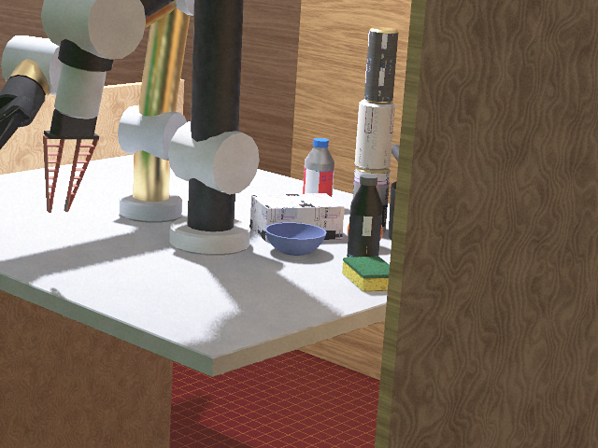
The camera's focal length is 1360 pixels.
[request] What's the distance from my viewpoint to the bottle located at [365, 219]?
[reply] 2.28 meters
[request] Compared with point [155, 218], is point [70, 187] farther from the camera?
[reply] no
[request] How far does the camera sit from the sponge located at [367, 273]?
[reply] 2.19 meters
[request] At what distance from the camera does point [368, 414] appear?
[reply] 3.80 meters
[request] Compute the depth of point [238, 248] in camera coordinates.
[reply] 2.35 meters
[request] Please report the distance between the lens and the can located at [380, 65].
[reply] 2.45 meters
